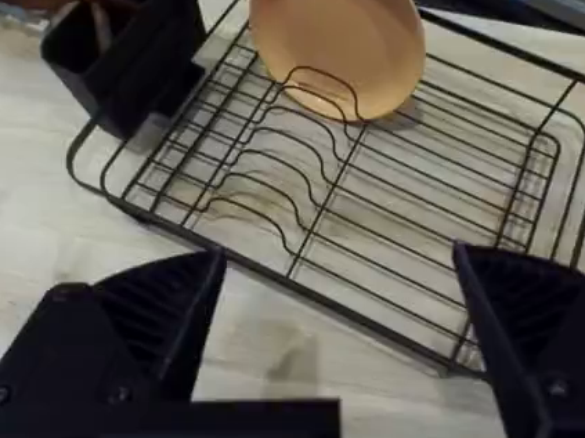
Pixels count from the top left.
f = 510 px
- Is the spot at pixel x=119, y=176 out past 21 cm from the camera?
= yes
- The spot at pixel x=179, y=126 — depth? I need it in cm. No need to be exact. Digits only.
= 53
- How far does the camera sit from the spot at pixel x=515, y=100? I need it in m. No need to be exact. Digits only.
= 0.55
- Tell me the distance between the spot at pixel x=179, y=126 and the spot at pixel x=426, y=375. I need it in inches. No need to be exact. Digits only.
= 13
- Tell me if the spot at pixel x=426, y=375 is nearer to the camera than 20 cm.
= no
